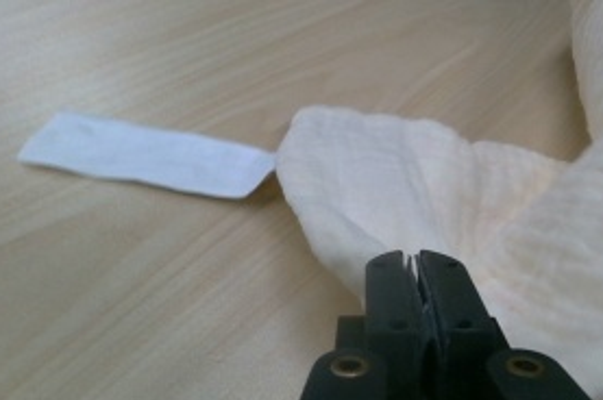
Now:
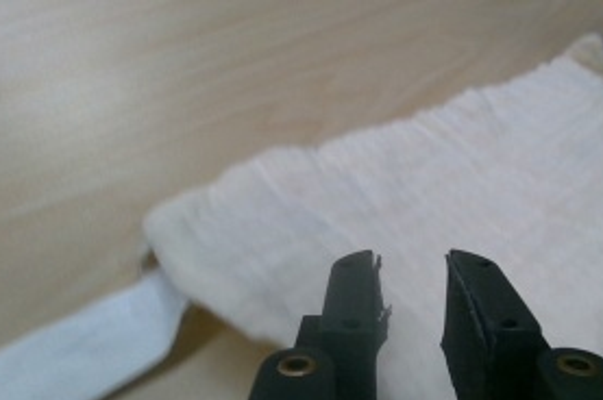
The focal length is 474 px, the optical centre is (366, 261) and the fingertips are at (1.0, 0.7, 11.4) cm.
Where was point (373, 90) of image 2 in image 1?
[376, 87]
